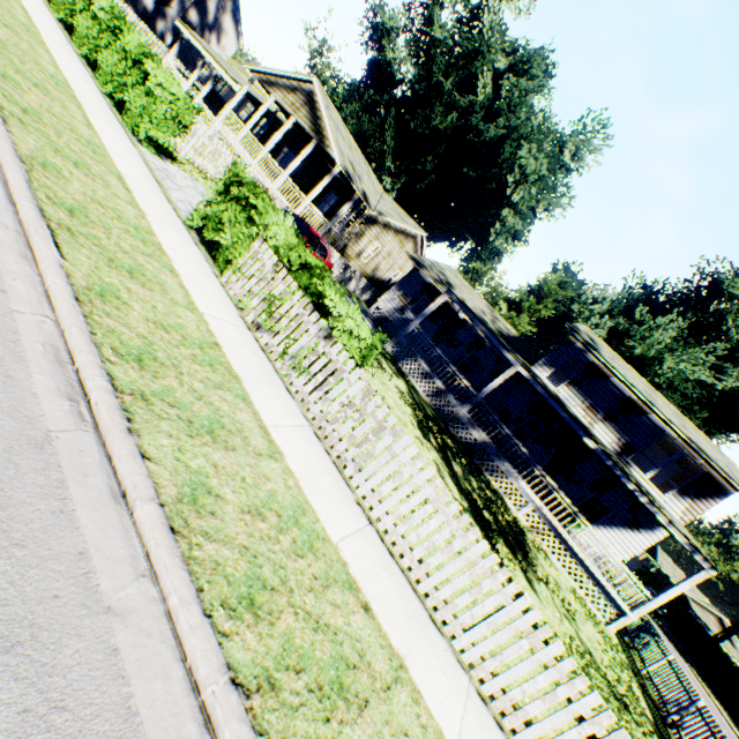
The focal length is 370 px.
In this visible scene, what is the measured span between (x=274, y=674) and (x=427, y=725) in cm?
193

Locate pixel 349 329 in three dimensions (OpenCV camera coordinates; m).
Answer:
(-0.34, -0.67, 6.18)

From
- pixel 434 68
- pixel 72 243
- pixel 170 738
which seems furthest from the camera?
pixel 434 68

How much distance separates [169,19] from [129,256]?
45334 millimetres

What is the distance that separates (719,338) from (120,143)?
1698 inches

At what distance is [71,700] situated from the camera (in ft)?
6.35

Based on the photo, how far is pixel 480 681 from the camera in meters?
5.02

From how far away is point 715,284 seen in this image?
3528 cm

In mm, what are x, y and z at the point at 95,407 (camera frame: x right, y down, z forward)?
(-2389, 327, 3219)

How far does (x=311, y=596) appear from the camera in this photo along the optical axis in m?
3.55

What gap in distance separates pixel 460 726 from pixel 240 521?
3251 mm

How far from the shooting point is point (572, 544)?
15.1m

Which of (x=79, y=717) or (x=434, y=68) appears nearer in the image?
(x=79, y=717)

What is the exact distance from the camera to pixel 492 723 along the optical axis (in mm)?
4414

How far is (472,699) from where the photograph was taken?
14.6 ft

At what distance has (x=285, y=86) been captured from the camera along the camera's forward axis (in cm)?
2186

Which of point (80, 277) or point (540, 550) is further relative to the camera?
point (540, 550)

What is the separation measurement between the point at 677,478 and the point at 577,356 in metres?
7.52

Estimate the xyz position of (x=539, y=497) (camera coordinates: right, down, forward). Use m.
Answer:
(8.62, 6.46, 18.70)

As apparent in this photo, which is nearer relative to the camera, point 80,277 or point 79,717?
point 79,717

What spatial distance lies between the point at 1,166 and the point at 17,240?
1.53 meters

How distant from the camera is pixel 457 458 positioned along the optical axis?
1440cm

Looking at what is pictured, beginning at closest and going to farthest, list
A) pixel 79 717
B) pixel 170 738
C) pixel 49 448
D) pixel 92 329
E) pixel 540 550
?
pixel 79 717, pixel 170 738, pixel 49 448, pixel 92 329, pixel 540 550
